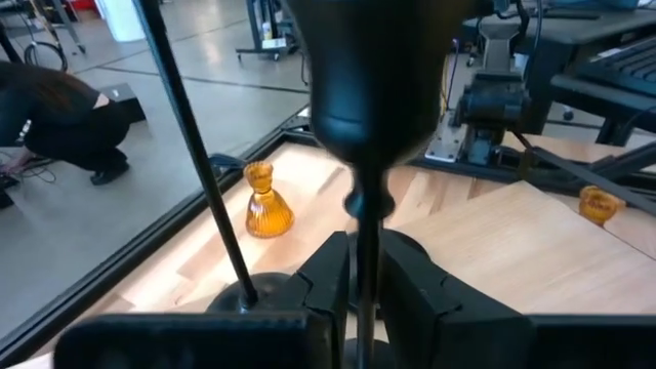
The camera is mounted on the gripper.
Right now, the black candle holder at [377, 82] is 2 in from the gripper tips.
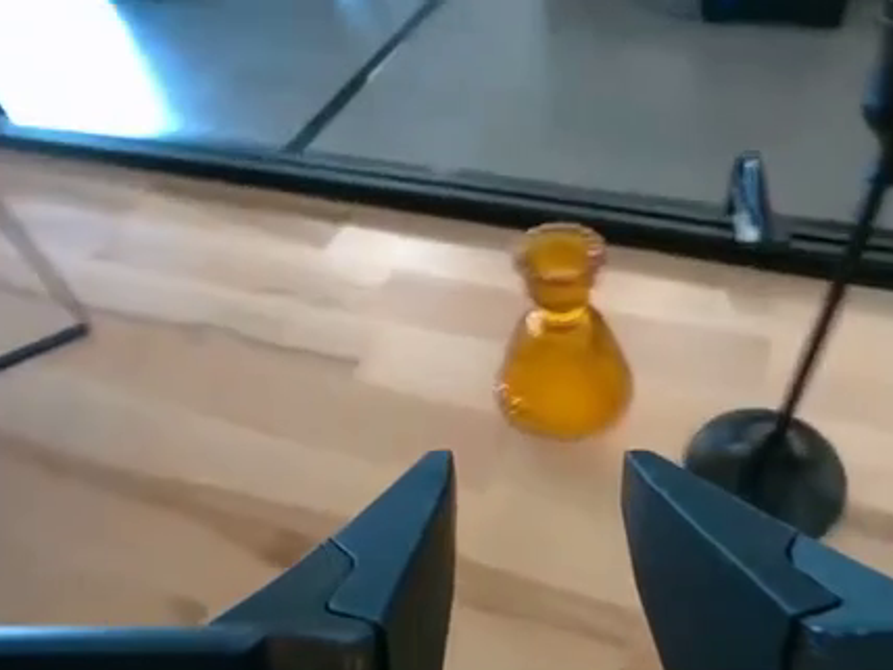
Right now, the amber holder at [564, 360] is 8 in from the gripper tips.
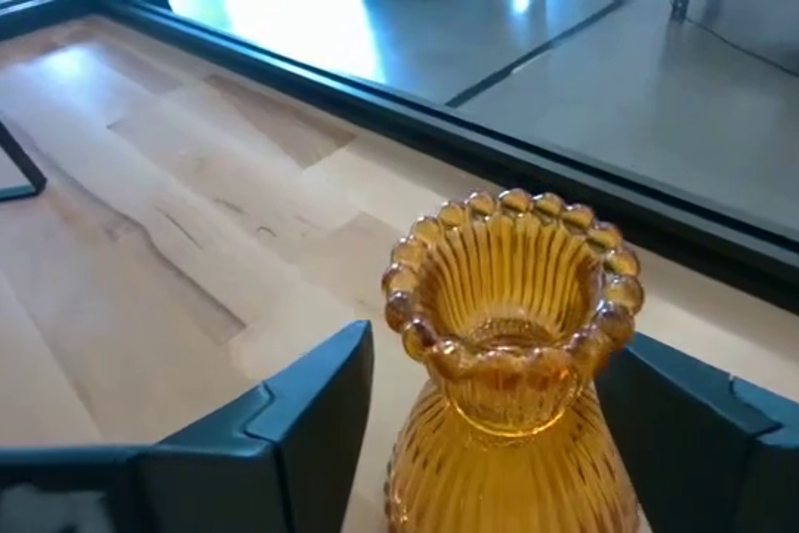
Right now, the amber holder at [511, 372] is 2 in from the gripper tips.
